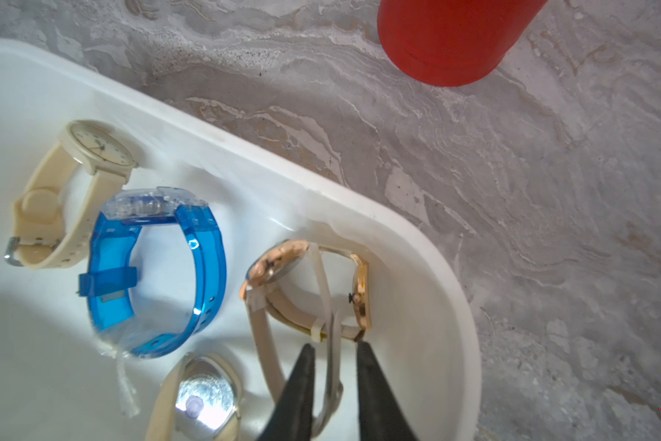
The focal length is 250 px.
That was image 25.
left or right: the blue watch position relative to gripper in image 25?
left
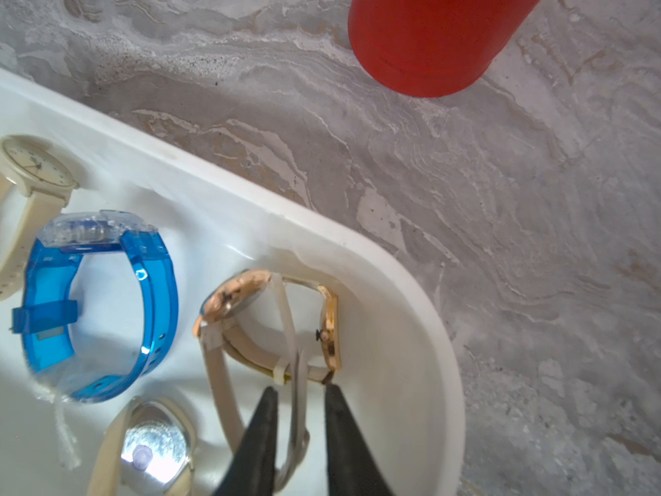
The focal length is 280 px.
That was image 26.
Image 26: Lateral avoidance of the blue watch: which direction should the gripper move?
right
